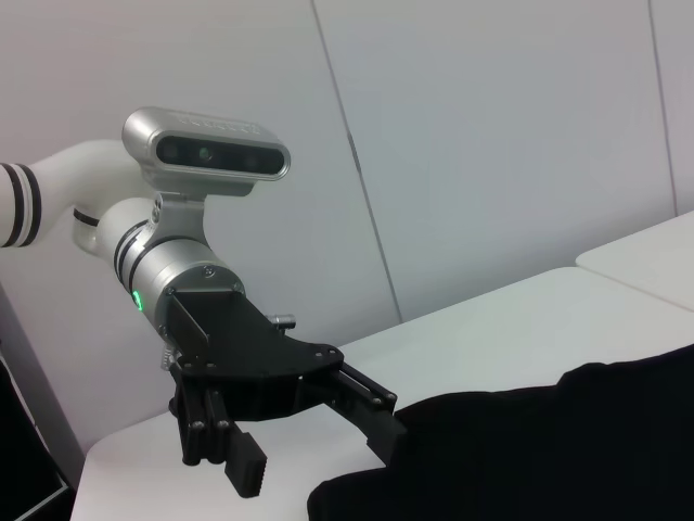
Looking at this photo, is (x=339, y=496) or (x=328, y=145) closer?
(x=339, y=496)

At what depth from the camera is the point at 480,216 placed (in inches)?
32.58

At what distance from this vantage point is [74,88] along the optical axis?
69.3cm

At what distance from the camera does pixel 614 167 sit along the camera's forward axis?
0.843 m

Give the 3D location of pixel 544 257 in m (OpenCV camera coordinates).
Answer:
(0.249, -0.007, 0.859)

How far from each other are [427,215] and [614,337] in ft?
0.920

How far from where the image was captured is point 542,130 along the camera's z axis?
81.1 cm

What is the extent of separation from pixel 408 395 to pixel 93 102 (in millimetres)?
447

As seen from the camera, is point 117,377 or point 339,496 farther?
point 117,377

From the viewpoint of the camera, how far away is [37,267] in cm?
72.4

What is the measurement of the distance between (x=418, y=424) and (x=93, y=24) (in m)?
0.514

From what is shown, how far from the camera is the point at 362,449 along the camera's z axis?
55.3cm

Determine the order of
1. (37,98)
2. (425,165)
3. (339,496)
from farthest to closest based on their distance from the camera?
(425,165) > (37,98) > (339,496)

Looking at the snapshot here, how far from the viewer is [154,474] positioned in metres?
0.611

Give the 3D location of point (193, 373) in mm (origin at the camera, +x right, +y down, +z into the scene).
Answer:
(-73, 51, 302)

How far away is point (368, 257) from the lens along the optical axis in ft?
2.669

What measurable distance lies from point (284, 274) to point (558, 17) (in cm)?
44.2

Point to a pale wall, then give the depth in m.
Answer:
(488,129), 0.798 m
